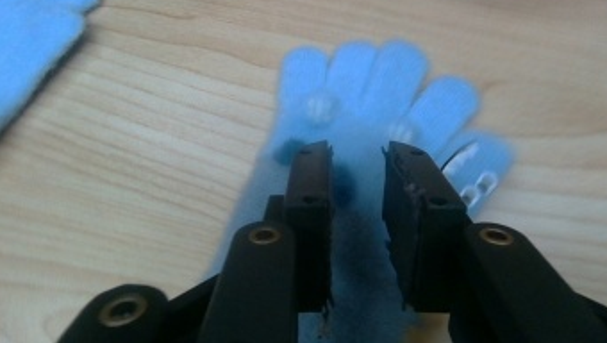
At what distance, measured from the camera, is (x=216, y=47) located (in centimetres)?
16.7

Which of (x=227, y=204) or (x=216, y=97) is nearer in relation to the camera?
(x=227, y=204)

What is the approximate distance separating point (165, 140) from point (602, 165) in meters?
0.159

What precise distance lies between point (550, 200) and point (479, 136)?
3.2 centimetres

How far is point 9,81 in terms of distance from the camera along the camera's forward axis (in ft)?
0.508

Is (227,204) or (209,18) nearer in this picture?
(227,204)

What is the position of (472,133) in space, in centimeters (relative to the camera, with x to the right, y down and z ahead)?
(5.9, -1.3, 13.3)

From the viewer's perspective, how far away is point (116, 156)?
14.7 cm

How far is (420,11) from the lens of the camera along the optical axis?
16.9 cm

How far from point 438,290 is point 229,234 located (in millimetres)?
77

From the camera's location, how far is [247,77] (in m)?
0.159

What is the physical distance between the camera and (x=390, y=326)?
0.088 metres

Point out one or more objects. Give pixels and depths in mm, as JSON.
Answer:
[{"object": "small light-blue knitted glove", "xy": [370, 95], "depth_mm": 128}]

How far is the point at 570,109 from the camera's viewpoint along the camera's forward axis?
0.143 meters

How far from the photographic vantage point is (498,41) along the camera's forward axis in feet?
0.522

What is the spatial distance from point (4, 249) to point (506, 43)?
204 millimetres

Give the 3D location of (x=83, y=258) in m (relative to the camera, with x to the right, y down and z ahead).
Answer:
(-0.072, 0.028, 0.131)

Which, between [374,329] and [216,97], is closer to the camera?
[374,329]
